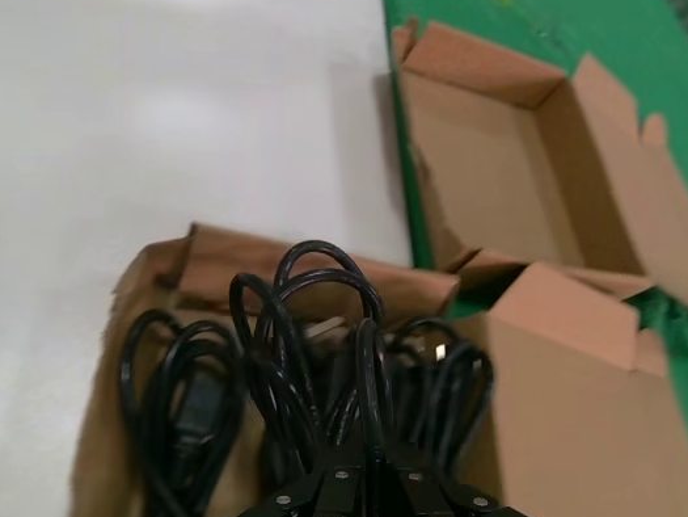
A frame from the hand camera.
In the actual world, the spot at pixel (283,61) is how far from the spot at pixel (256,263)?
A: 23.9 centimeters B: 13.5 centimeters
A
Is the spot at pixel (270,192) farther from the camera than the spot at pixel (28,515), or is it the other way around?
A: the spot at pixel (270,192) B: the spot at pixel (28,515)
A
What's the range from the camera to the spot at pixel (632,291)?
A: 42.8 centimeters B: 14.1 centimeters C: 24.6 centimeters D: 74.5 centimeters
A
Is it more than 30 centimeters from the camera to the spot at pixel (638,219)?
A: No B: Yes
B
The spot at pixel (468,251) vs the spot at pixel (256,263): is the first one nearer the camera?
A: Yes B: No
B
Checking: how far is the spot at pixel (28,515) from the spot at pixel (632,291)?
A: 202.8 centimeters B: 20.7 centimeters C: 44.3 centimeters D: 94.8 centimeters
C
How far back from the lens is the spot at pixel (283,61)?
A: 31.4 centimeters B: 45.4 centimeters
B
